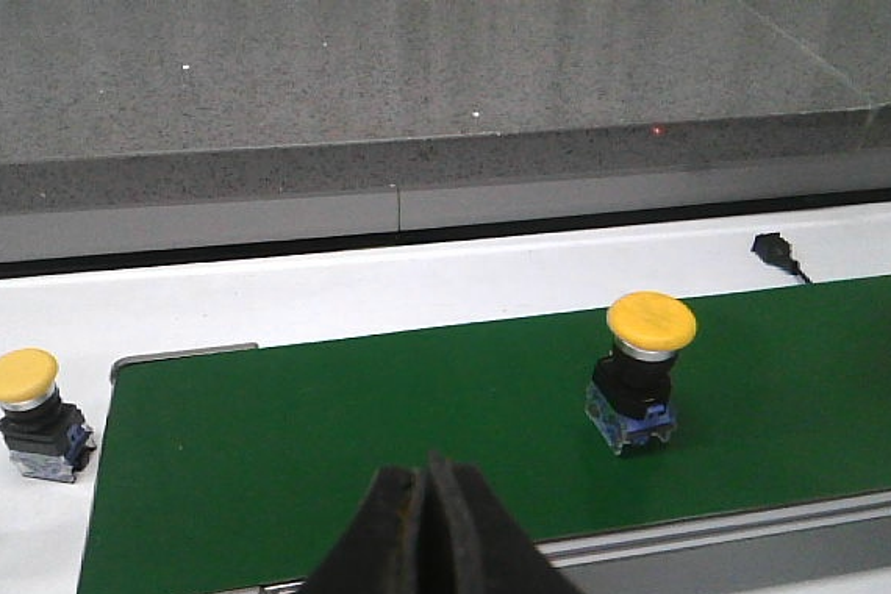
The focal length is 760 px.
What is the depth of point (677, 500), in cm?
35.2
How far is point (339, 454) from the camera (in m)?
0.374
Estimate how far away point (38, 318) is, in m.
0.556
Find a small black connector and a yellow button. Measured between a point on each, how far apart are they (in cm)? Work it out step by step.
Small black connector: at (772, 249), depth ~ 59.9 cm
Yellow button: at (651, 321), depth ~ 34.0 cm
Difference in the image plane ~ 18.2 cm
Depth difference = 59.9 - 34.0 = 25.9 cm
Straight-line distance = sqrt(difference in the image plane**2 + depth difference**2) = sqrt(18.2**2 + 25.9**2) = 31.7 cm
